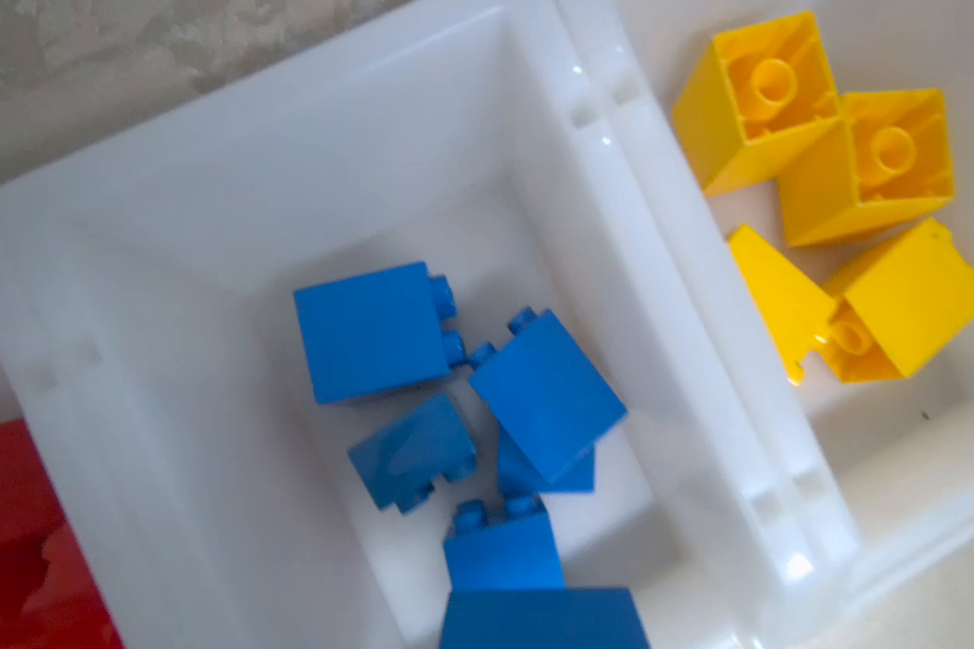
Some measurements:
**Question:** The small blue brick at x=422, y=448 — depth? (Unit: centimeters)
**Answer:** 15.7

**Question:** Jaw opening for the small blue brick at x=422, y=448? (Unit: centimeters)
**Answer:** 2.1

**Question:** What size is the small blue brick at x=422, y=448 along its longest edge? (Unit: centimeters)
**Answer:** 3.3

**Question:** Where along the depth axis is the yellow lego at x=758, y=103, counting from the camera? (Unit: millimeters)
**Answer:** 156

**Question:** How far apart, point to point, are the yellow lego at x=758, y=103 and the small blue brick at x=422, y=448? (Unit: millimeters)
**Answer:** 137

